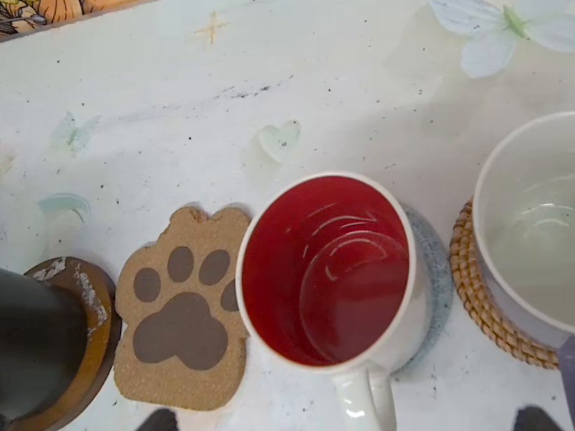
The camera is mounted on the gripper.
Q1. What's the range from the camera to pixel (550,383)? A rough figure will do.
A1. approx. 24 centimeters

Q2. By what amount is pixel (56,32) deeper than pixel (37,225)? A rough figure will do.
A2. approx. 8 centimeters

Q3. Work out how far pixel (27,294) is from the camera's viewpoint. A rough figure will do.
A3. approx. 31 centimeters

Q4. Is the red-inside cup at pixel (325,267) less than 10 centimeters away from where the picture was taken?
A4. no

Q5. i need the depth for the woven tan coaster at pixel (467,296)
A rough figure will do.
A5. approx. 26 centimeters

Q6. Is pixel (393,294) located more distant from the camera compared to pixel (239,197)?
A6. no

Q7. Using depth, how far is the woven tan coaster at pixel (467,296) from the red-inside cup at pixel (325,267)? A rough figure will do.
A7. approx. 8 centimeters

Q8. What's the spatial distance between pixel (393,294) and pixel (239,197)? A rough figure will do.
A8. approx. 13 centimeters

